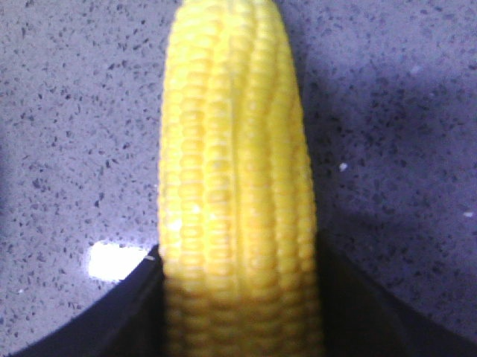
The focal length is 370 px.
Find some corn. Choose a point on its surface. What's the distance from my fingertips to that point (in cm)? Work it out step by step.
Where the fingertips would meet: pixel (245, 270), depth ≈ 11.7 cm
Corn: pixel (237, 219), depth ≈ 9.4 cm
Ahead = object depth − fingertip depth = 9.4 − 11.7 = -2.3 cm
Right of the fingertips ≈ -0.3 cm
Down from the fingertips ≈ -1.9 cm
Distance = √(ahead² + right² + down²) = √((-2.3)² + (-0.3)² + (-1.9)²) = 3.0 cm
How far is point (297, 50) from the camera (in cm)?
14.3
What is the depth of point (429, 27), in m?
0.137
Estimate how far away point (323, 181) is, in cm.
13.6
